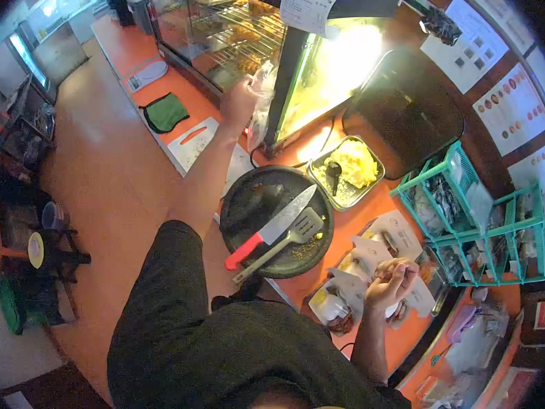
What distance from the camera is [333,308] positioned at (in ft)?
1.914

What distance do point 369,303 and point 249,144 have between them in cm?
49.5

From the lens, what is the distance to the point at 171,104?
2.372 ft

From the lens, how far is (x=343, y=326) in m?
0.574

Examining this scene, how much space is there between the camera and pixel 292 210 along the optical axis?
628mm

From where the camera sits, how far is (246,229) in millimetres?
588

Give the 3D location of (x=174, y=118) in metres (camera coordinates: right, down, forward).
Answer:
(-0.380, -0.338, 0.703)

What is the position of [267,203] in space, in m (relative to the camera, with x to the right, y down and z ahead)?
(-0.015, -0.002, 0.605)

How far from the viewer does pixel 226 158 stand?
0.387 m

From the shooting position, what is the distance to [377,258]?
0.563 meters

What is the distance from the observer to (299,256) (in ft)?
2.008

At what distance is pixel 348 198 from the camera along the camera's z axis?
2.379ft

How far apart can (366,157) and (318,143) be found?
209 mm

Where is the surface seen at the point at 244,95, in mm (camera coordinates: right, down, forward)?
(-53, -218, 375)
